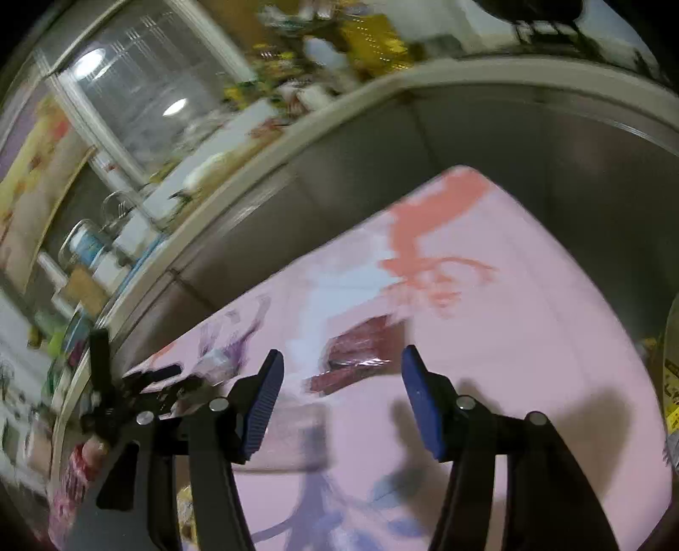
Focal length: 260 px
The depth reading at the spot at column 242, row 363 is 29.7 cm.
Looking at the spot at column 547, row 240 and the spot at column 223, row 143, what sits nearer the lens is the spot at column 547, row 240.
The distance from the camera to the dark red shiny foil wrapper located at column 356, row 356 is 19.6 cm.
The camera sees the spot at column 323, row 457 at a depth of 17.7 cm.
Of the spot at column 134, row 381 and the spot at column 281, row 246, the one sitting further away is the spot at column 281, row 246.
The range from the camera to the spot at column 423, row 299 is 22.0 cm.
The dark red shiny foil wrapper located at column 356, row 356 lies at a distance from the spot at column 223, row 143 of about 100.1 cm.
